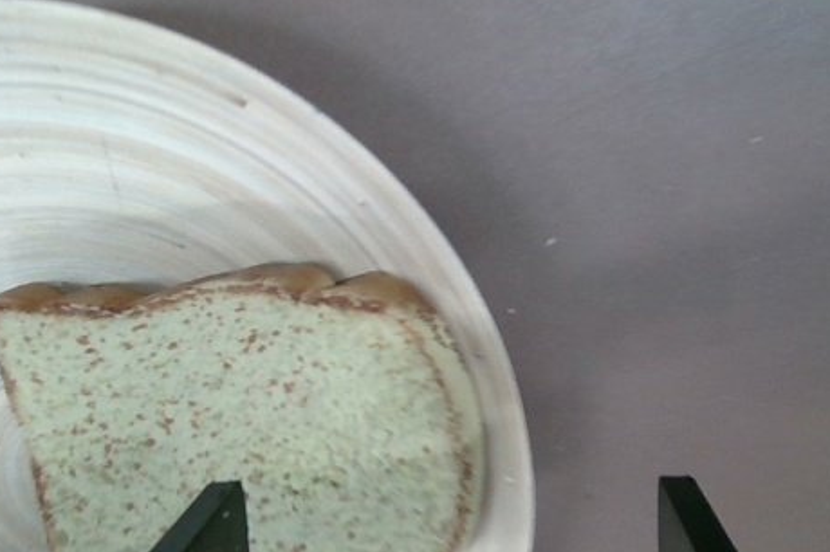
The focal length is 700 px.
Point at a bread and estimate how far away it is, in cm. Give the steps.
Location: (304, 386)
Edges: (31, 457), (479, 422)
Apparent size = √((479 − 31)² + (457 − 422)²) = 449 px
Physical size ≈ 13.8 cm
Distance from the camera = focal length × physical size / apparent size = 700 × 13.8 / 449 = 21.5 cm
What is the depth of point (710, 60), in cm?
24.8
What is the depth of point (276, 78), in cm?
23.8
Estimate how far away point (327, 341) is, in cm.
20.4
